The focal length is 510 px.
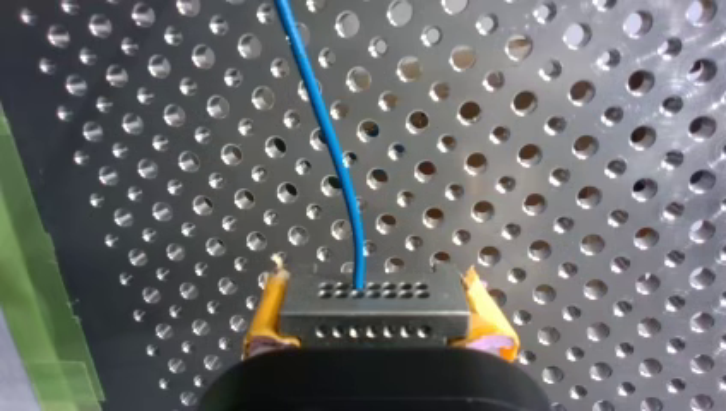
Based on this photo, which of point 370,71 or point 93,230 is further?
point 93,230

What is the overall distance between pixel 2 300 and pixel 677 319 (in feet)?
1.05

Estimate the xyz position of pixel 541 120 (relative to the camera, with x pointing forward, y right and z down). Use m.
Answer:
(0.195, 0.067, -0.038)

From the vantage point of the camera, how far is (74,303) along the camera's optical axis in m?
0.26

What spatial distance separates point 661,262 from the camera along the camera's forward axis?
0.21 meters

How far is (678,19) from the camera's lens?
17.7cm

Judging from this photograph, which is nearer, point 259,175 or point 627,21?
point 627,21

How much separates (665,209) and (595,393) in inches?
3.45

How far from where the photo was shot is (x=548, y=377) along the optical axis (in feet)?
0.77

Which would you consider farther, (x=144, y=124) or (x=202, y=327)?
(x=202, y=327)

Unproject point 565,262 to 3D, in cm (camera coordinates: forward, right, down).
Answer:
(21.3, 8.3, 1.8)

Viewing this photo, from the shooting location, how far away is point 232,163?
22.2 centimetres

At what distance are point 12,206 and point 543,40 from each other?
24.6 cm

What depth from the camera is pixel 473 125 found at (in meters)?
0.20

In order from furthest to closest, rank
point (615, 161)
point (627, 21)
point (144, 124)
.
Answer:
point (144, 124), point (615, 161), point (627, 21)

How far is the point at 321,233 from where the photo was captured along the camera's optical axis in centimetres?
22.6

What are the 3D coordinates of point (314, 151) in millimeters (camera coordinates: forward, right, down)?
(213, -21, -28)

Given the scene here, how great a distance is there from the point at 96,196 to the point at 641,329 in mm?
248

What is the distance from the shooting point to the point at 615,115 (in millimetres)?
193

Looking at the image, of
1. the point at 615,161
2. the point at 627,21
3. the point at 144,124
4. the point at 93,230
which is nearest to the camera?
the point at 627,21

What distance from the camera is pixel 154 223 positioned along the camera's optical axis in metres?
0.24

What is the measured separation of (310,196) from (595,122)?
115 millimetres

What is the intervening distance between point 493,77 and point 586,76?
1.28 inches
